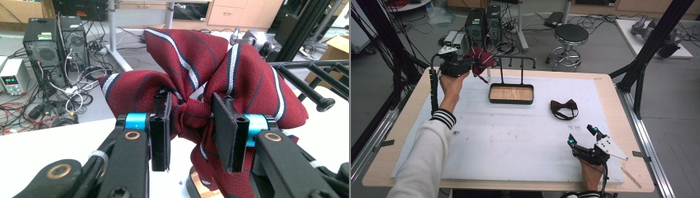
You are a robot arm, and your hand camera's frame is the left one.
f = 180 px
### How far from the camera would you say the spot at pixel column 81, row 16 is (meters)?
It's 2.277 m away.

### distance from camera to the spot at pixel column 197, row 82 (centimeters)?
It's about 10.2 cm away.

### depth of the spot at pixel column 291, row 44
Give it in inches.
Its depth is about 48.4 in.

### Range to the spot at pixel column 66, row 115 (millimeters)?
The camera is 1088 mm from the spot at pixel column 66, row 115.

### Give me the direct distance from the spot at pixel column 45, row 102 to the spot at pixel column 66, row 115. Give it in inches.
Estimated: 7.2 in.

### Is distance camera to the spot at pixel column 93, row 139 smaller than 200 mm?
No

